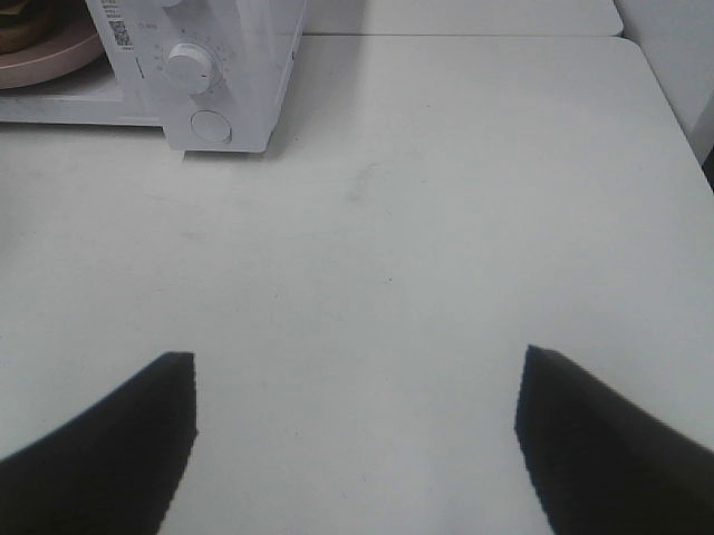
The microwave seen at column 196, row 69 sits 15.2 in from the gripper's fingertips.
